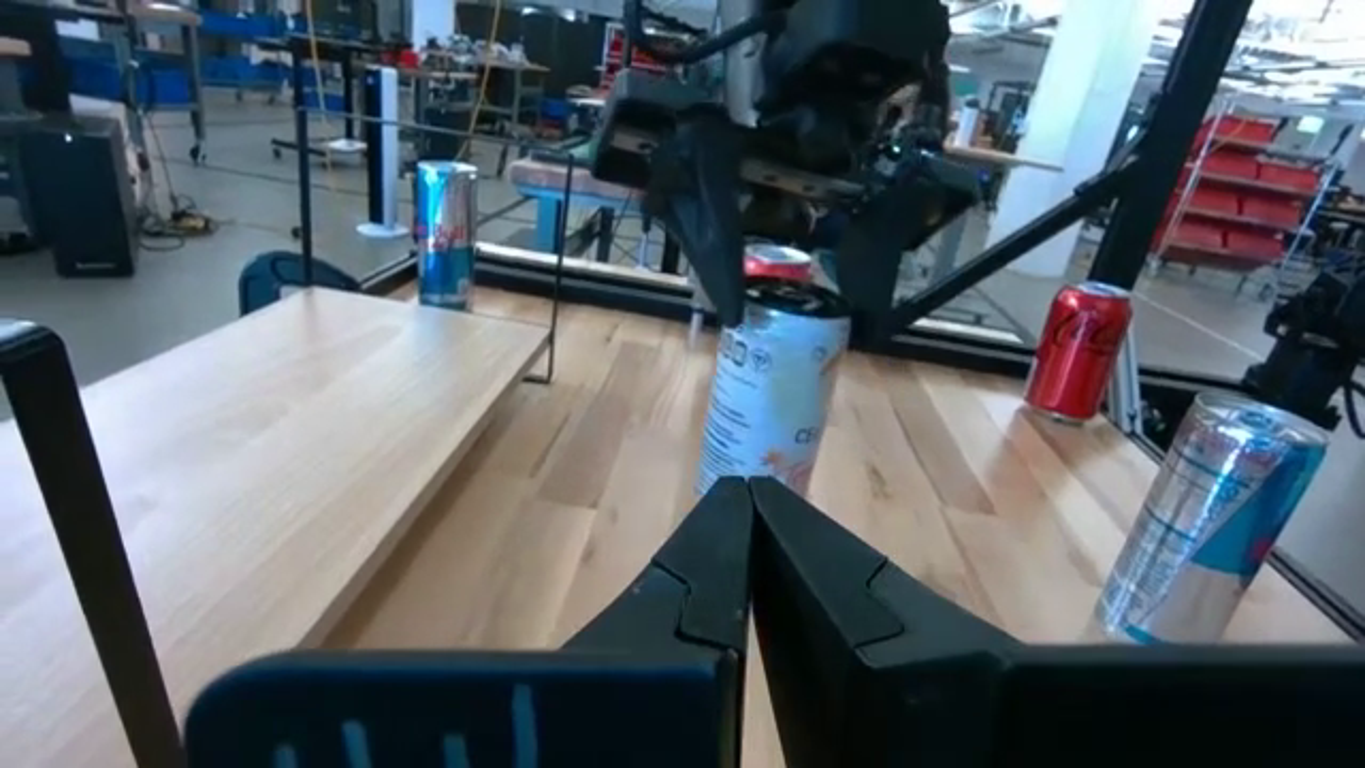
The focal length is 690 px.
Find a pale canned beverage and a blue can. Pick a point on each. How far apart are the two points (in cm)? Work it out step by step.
Pale canned beverage: pixel (1244, 457), depth ≈ 30.4 cm
Blue can: pixel (448, 180), depth ≈ 62.4 cm
Difference in the image plane ≈ 51.3 cm
Depth difference = 62.4 − 30.4 = 32.0 cm
Straight-line distance = √(difference in the image plane² + depth difference²) = √(51.3² + 32.0²) = 60.5 cm
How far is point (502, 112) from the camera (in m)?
4.139
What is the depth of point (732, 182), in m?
0.286
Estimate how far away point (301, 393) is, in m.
0.391
